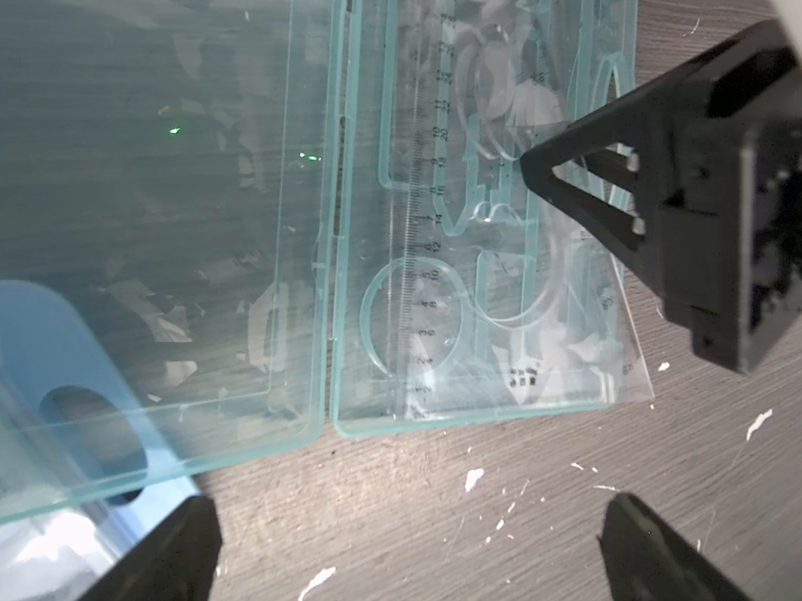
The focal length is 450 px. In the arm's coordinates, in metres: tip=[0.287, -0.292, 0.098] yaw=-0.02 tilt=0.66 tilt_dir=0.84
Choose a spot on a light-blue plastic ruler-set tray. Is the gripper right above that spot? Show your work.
Light-blue plastic ruler-set tray: pixel (149, 219)
Spot straight below the gripper: (298, 419)
Gap right in the image: about -0.049 m
Gap up in the image: about 0.067 m
Image right, in the arm's axes = (cos(yaw), sin(yaw)) = (cos(-0.02), sin(-0.02)) = (1.000, -0.020)
Image up, in the arm's axes = (-sin(yaw), cos(yaw)) = (0.020, 1.000)
Move = gap right * image right + gap up * image up = -0.049 * (1.000, -0.020) + 0.067 * (0.020, 1.000) = (-0.048, 0.068) m
Goal = tip + move = (0.287, -0.292) + (-0.048, 0.068) = (0.239, -0.224) m
Length of the move = sqrt((-0.048)^2 + 0.068^2) = 0.083 m
Lined up (within 0.02 m)? 0.083 >= 0.02, so no
